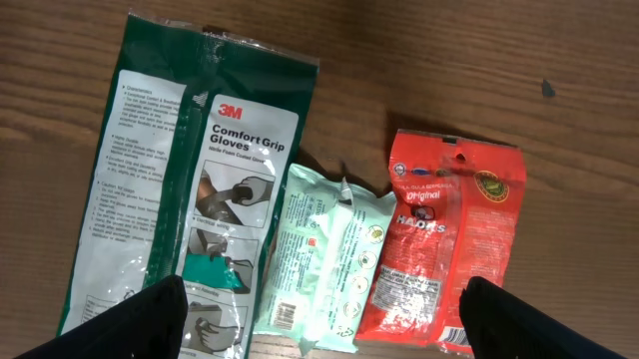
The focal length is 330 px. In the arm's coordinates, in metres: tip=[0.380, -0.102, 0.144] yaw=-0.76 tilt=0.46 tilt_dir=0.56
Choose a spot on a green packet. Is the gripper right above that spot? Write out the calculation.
Green packet: at (335, 217)
Where the gripper would land: (297, 226)
Error right in the picture ~ 0.026 m
Error up in the picture ~ 0.006 m
Picture right, in the arm's axes = (cos(yaw), sin(yaw)) = (cos(-0.76), sin(-0.76)) = (0.725, -0.689)
Picture up, in the arm's axes = (-sin(yaw), cos(yaw)) = (0.689, 0.725)
Move = error right * picture right + error up * picture up = 0.026 * (0.725, -0.689) + 0.006 * (0.689, 0.725) = (0.023, -0.014) m
New position = tip + move = (0.380, -0.102) + (0.023, -0.014) = (0.403, -0.116) m
Length of the move = sqrt(0.023**2 + (-0.014)**2) = 0.027 m
Lined up (within 0.02 m)? 0.027 >= 0.02, so no
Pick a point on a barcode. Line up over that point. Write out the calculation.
Barcode: at (285, 313)
Where the gripper would land: (297, 226)
Error right in the picture ~ -0.009 m
Error up in the picture ~ -0.063 m
Picture right, in the arm's axes = (cos(yaw), sin(yaw)) = (cos(-0.76), sin(-0.76)) = (0.725, -0.689)
Picture up, in the arm's axes = (-sin(yaw), cos(yaw)) = (0.689, 0.725)
Move = error right * picture right + error up * picture up = -0.009 * (0.725, -0.689) + (-0.063) * (0.689, 0.725) = (-0.050, -0.039) m
New position = tip + move = (0.380, -0.102) + (-0.050, -0.039) = (0.330, -0.141) m
Length of the move = sqrt((-0.050)**2 + (-0.039)**2) = 0.063 m
Lined up already (within 0.02 m)? 0.063 >= 0.02, so no
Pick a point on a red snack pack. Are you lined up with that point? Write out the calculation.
Red snack pack: at (457, 176)
Where the gripper would land: (297, 226)
Error right in the picture ~ 0.113 m
Error up in the picture ~ 0.036 m
Picture right, in the arm's axes = (cos(yaw), sin(yaw)) = (cos(-0.76), sin(-0.76)) = (0.725, -0.689)
Picture up, in the arm's axes = (-sin(yaw), cos(yaw)) = (0.689, 0.725)
Move = error right * picture right + error up * picture up = 0.113 * (0.725, -0.689) + 0.036 * (0.689, 0.725) = (0.107, -0.052) m
New position = tip + move = (0.380, -0.102) + (0.107, -0.052) = (0.487, -0.154) m
Length of the move = sqrt(0.107**2 + (-0.052)**2) = 0.119 m
Lined up (within 0.02 m)? 0.119 >= 0.02, so no
